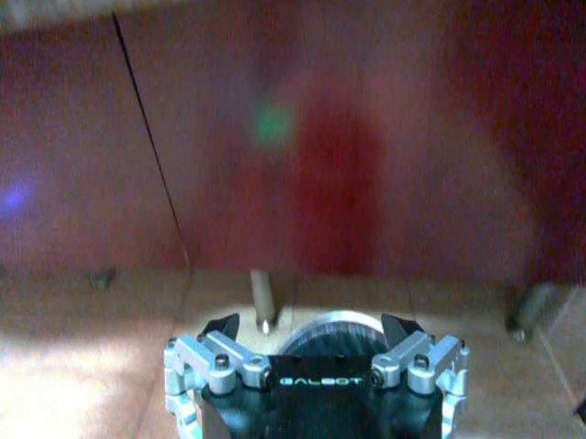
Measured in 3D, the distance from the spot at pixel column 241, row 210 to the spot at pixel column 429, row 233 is 321 millimetres.
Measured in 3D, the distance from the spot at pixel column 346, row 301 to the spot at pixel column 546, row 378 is 432 millimetres.
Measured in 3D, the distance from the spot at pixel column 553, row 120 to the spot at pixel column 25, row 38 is 713 millimetres.
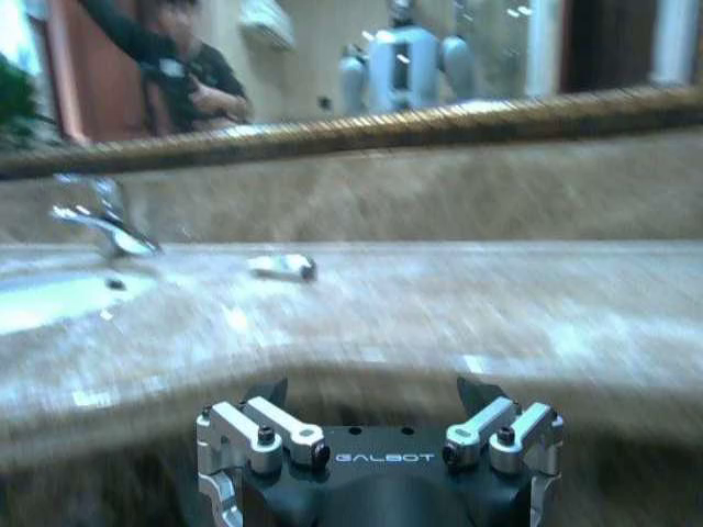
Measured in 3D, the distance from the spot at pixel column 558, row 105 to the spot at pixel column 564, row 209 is 124 millimetres.
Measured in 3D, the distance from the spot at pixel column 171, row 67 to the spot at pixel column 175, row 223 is 1099 millimetres.
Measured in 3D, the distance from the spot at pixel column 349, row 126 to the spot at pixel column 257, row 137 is 187 millimetres.
